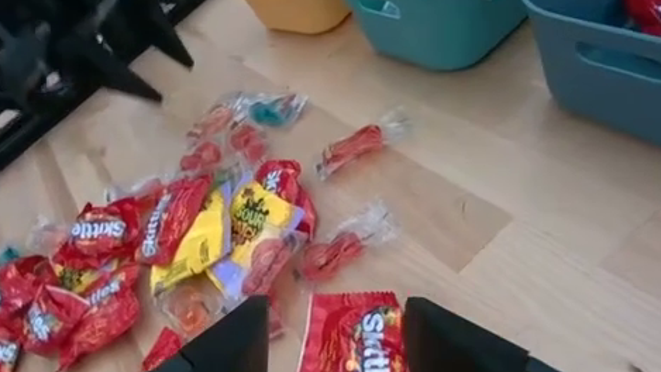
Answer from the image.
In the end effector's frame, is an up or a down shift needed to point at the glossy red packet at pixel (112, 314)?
down

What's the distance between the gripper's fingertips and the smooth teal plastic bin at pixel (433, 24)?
about 27.5 centimetres

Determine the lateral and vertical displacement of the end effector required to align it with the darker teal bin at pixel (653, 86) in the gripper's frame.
16.3 centimetres right, 4.5 centimetres up

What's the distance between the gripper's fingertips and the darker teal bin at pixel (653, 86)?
about 21.6 centimetres

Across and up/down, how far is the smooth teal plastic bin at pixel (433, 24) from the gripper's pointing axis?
8.5 centimetres right, 8.1 centimetres up

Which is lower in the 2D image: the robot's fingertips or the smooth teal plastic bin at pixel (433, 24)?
the robot's fingertips

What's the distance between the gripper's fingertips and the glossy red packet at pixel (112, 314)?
about 28.2 centimetres

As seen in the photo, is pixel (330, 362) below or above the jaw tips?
below

